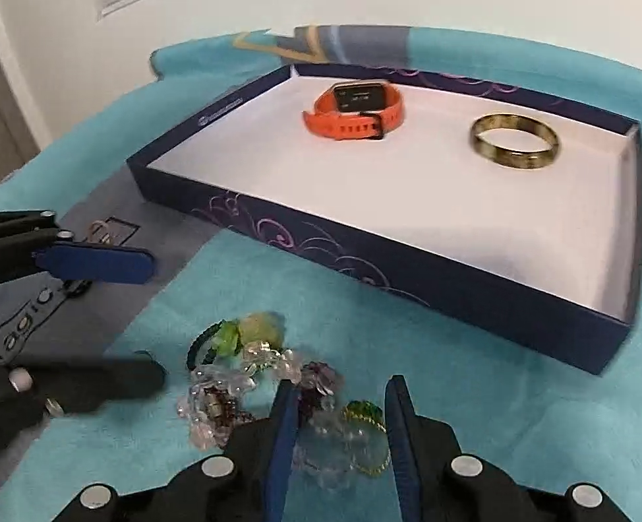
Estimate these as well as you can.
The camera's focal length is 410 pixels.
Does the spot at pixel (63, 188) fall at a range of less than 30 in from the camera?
Yes
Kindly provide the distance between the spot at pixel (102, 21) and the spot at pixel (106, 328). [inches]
The distance from the spot at pixel (102, 21) to the spot at pixel (106, 328) is 29 in.
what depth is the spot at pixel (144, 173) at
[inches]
The spot at pixel (144, 173) appears at a camera distance of 9 in.
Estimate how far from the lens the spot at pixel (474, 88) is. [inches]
The camera sees the spot at pixel (474, 88) at a depth of 10 in.
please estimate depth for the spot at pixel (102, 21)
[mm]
Seen from the camera, the spot at pixel (102, 21) lies at a depth of 610 mm.
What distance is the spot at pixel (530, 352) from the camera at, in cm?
Relative to the camera, the spot at pixel (530, 352) sits at a depth of 13 cm.
